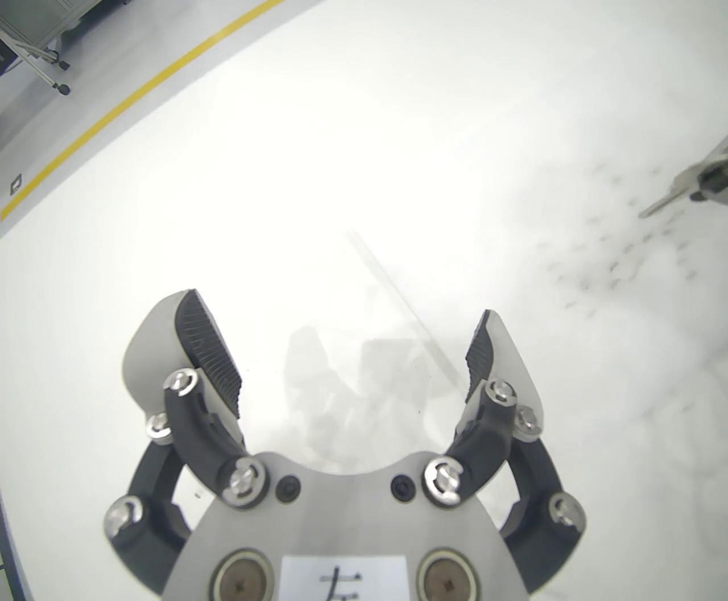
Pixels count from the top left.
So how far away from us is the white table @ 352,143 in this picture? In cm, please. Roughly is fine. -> 21 cm
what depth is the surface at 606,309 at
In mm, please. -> 157 mm
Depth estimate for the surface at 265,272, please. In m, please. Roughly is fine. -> 0.20 m
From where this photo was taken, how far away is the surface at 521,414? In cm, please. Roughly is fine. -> 8 cm
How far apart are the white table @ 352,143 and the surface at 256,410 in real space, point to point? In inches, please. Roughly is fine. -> 8 in
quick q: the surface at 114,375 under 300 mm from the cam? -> yes
